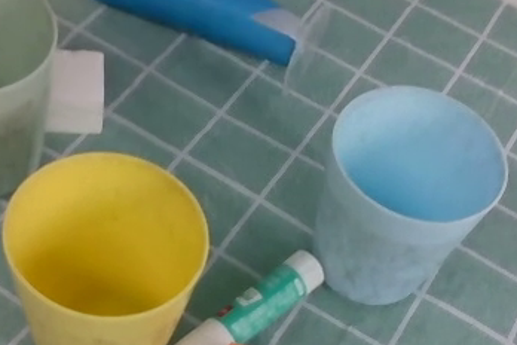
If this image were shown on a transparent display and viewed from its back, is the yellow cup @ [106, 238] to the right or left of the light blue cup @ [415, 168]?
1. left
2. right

2

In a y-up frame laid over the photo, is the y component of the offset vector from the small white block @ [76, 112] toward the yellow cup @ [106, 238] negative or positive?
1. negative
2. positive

1

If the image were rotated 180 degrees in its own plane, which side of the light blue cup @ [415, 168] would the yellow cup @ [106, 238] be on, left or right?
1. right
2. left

1

